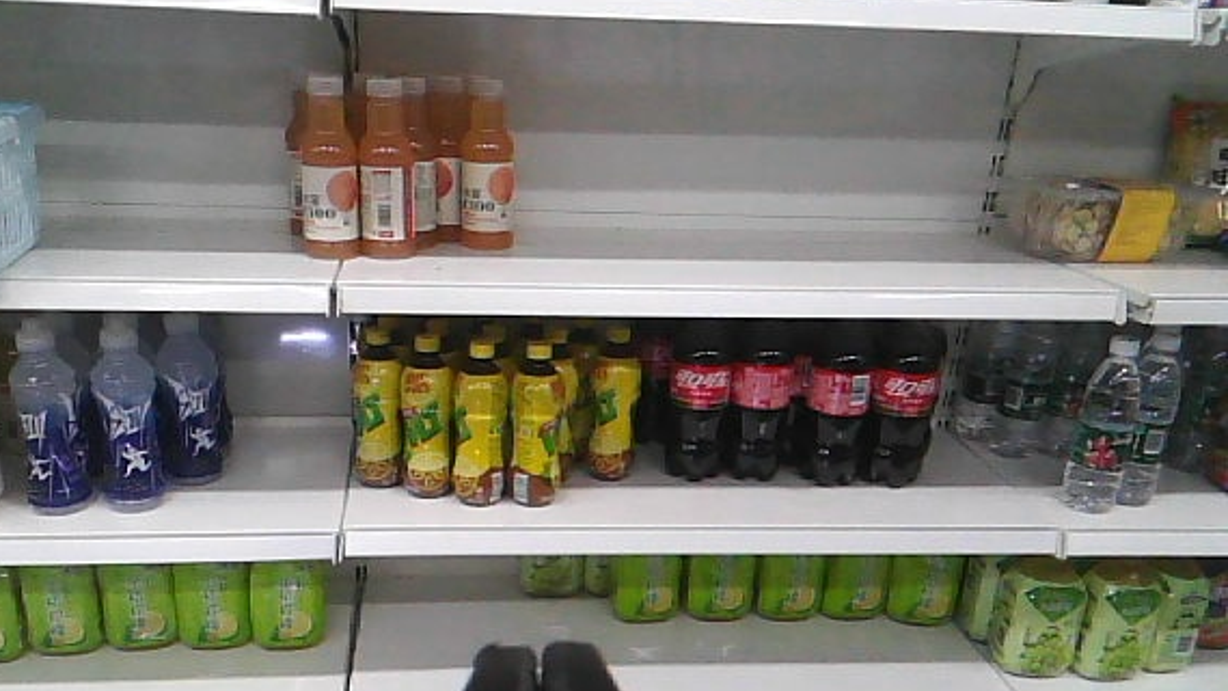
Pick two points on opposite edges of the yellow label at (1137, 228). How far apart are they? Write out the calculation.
True size ≈ 9.6 cm
Edges: (1130, 262), (1146, 186)
Size in the image = sqrt((1146 - 1130)^2 + (262 - 186)^2) = 78 px
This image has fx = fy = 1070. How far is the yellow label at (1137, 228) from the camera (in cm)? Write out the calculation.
Distance = focal length * true size / size in the image = 1070 * 9.6 / 78 = 131.7 cm
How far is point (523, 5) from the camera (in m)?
1.026
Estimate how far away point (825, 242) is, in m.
1.294
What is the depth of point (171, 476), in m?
1.201
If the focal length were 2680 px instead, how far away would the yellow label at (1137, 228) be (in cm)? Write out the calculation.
Distance = focal length * true size / size in the image = 2680 * 9.6 / 78 = 329.8 cm
